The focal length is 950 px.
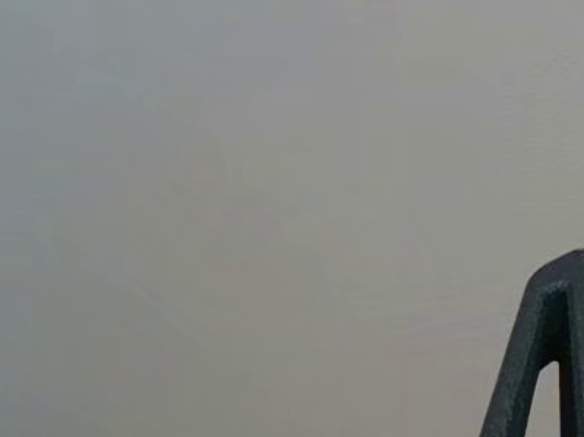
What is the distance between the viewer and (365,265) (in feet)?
1.744

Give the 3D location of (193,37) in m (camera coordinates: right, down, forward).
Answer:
(-0.045, -0.090, 0.510)

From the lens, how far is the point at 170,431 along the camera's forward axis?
60.7cm

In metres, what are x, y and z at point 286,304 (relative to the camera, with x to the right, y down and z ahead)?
(-0.002, 0.050, 0.554)

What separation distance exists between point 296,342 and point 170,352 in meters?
0.078

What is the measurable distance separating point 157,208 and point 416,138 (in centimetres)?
15.2

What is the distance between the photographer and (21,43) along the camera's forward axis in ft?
1.761

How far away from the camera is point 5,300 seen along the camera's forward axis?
0.600 meters

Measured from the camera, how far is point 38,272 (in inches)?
23.11

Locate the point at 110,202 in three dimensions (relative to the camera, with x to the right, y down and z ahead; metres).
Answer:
(-0.096, -0.007, 0.558)

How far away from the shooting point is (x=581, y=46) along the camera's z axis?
456 millimetres

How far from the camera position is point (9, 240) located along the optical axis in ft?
1.917

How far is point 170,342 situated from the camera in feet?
1.913

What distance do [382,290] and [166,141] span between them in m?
0.140

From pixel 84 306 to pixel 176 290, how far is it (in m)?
0.059

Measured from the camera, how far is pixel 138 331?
58.6 centimetres
